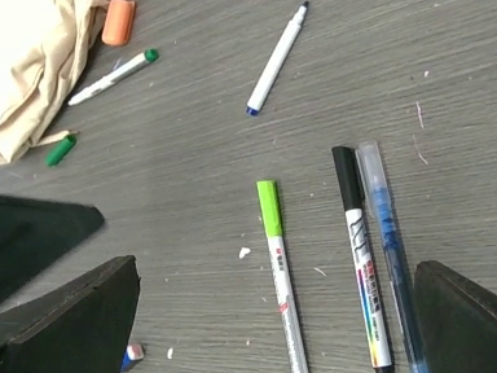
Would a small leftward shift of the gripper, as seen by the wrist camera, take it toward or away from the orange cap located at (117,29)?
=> toward
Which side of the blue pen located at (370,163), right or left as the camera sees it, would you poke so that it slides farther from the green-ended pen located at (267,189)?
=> left
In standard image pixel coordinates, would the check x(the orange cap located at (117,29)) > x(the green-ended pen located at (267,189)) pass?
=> no
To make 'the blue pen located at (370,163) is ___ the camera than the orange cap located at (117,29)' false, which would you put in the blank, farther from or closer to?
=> farther from
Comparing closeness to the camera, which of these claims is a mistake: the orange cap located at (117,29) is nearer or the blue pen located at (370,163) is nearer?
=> the orange cap is nearer
